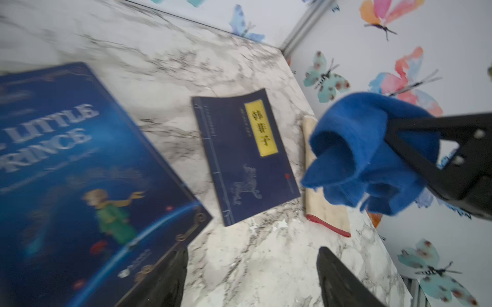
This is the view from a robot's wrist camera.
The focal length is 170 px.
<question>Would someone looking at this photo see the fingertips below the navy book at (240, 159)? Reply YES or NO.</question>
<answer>YES</answer>
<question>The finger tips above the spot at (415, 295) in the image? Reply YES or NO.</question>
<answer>YES</answer>
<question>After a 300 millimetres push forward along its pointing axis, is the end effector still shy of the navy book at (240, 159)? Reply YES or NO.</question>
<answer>NO</answer>
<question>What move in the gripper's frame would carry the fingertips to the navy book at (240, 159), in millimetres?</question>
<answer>left by 10 / down by 36 / forward by 167</answer>
